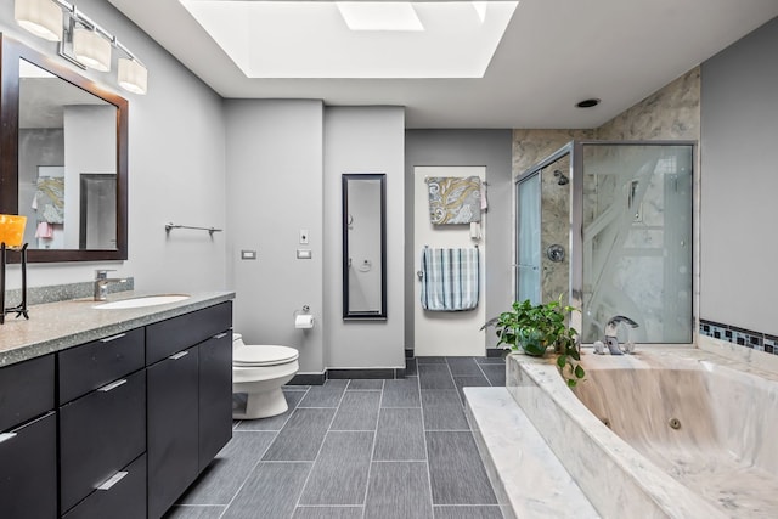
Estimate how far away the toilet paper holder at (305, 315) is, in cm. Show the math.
Endpoints: (305, 304), (305, 330)
Actual size ~ 20.3 cm
Size in the image = 330 - 304 = 26 px
Focal length ~ 380 px
Depth = focal length * actual size / size in the image = 380 * 20.3 / 26 = 296.7 cm
